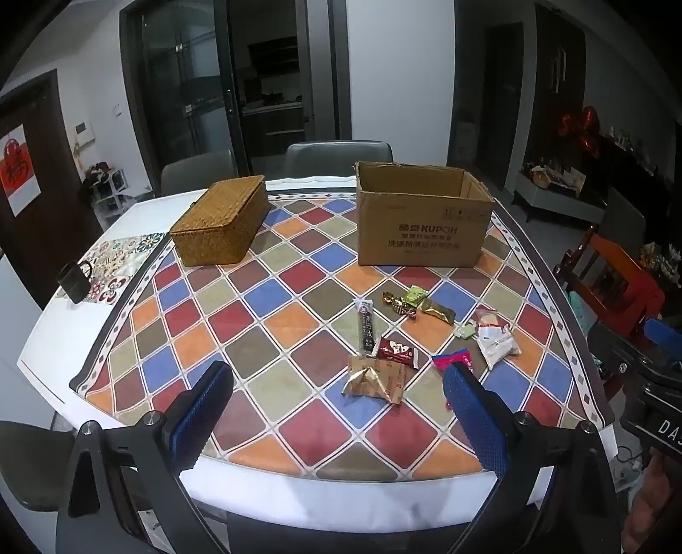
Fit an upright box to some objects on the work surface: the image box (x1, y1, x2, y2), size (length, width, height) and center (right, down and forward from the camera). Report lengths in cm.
- brown snack packet: [342, 356, 407, 404], [7.0, 5.0, 3.6], [4.3, 12.6, 29.7] cm
- white snack packet: [477, 326, 521, 370], [5.8, 4.3, 3.0], [22.8, 9.9, 32.0] cm
- grey snack stick packet: [355, 300, 375, 355], [10.2, 2.4, 2.0], [3.6, 6.6, 37.3] cm

